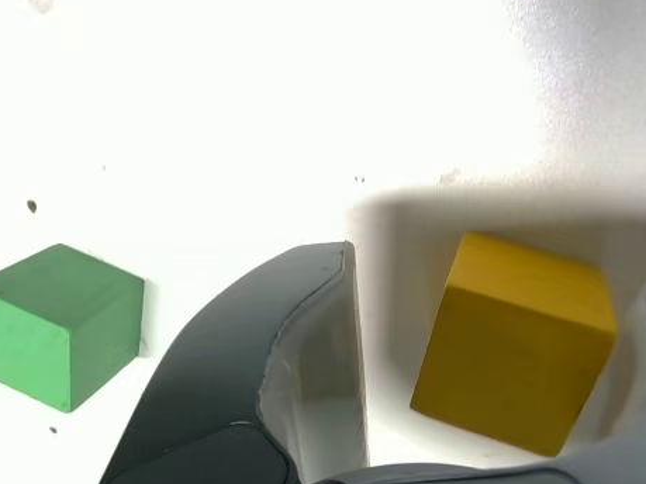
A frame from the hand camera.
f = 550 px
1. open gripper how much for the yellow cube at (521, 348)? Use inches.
I'd say 1.6 in.
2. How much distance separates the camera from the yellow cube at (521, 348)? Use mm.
Close to 131 mm.
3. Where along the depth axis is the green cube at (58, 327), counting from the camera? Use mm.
The camera is 176 mm from the green cube at (58, 327).
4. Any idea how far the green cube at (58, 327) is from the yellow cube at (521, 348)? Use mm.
That's roughly 142 mm.
